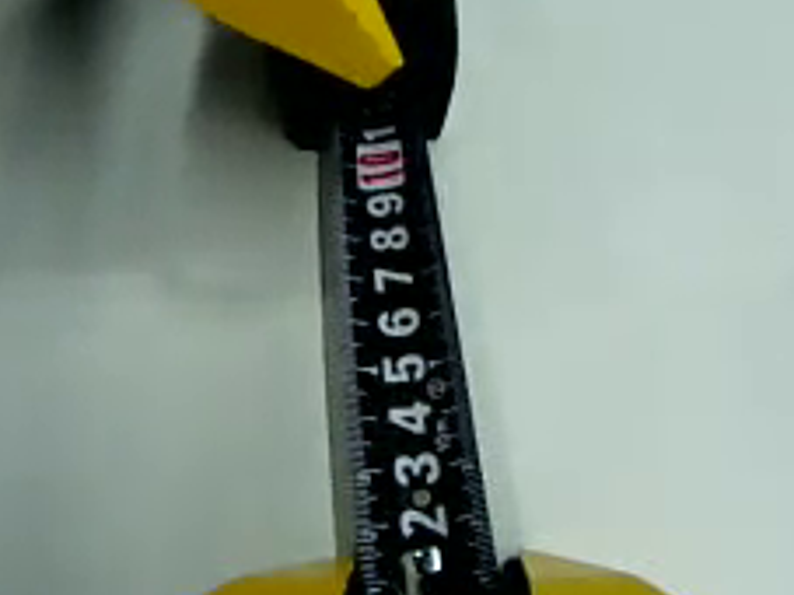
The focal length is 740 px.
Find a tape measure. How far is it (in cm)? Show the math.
Pixel: (403, 435)
Endpoints: (333, 393), (464, 371)
Apparent span = √((464 - 333)² + (393 - 371)²) = 133 px
Physical span ≈ 2.5 cm
Distance from the camera = focal length · physical span / apparent span = 740 · 2.5 / 133 = 13.9 cm
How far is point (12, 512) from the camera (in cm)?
13.0
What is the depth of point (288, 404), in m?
0.145
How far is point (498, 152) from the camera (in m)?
0.180
